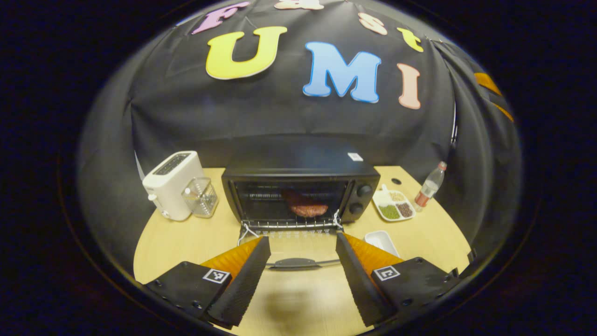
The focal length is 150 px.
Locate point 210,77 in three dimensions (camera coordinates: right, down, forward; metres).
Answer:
(-0.355, -0.427, 0.397)

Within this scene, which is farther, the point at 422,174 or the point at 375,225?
the point at 422,174

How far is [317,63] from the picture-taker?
0.426 metres

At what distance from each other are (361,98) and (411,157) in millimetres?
520

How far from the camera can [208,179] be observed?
40.0 cm

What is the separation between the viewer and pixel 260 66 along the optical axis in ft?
1.338

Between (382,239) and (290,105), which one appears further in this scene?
(290,105)

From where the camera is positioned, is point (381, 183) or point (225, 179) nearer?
point (225, 179)

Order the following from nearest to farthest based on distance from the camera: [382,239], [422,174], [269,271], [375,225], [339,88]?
[269,271] → [382,239] → [375,225] → [339,88] → [422,174]

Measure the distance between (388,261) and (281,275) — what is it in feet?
0.896

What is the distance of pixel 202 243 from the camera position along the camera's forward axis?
0.975 feet

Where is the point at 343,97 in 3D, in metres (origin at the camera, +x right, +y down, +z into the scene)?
(0.178, -0.342, 0.517)

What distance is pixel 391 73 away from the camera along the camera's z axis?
0.436 metres

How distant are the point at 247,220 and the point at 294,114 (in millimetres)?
457

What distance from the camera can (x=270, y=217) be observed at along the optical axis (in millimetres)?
372

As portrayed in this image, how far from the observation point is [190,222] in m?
0.353

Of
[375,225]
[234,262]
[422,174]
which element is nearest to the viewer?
[234,262]

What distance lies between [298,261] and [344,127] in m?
0.579

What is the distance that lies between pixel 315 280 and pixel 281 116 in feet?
1.982

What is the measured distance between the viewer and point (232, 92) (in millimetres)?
458

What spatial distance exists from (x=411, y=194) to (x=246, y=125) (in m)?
0.752

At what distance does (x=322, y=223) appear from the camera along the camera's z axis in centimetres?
36.9

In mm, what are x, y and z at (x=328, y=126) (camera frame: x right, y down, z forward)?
(122, -214, 586)
